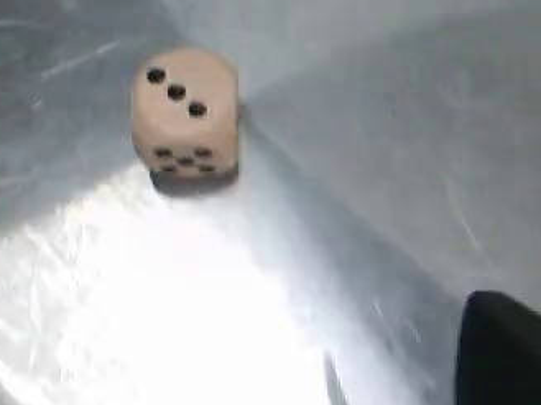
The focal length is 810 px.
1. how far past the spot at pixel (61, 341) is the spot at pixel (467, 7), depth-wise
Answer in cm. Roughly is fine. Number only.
4
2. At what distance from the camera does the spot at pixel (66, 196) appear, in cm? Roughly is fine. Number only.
24
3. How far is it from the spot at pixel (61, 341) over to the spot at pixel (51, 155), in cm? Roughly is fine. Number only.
6
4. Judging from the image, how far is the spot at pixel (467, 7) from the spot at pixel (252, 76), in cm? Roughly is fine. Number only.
7
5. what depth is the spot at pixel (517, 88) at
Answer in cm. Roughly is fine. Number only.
25
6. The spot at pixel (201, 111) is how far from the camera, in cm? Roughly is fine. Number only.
23
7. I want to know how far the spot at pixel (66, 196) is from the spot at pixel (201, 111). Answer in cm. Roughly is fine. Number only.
5
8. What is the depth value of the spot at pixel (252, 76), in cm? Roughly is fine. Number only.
26
